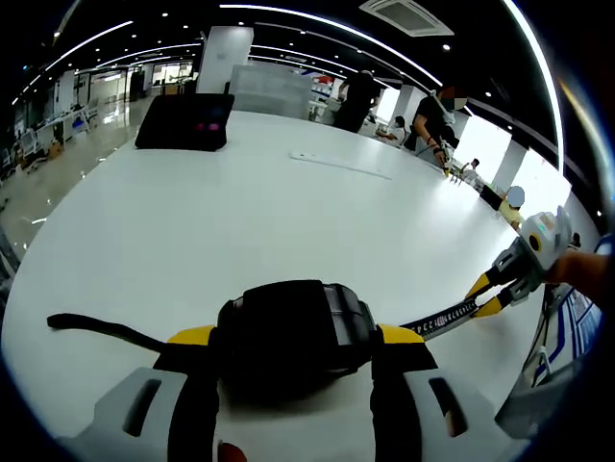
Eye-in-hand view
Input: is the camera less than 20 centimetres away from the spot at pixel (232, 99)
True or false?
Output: False
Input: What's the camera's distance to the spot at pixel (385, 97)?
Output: The range from the camera to the spot at pixel (385, 97) is 523.2 centimetres.
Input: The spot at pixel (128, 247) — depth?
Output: The spot at pixel (128, 247) sits 16.8 centimetres from the camera.
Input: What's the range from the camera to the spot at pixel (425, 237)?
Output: The range from the camera to the spot at pixel (425, 237) is 34.0 centimetres.
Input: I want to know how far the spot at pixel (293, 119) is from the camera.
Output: The spot at pixel (293, 119) appears at a camera distance of 90.5 centimetres.
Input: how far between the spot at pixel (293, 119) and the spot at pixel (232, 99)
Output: The distance separating the spot at pixel (293, 119) and the spot at pixel (232, 99) is roughly 60.5 centimetres.
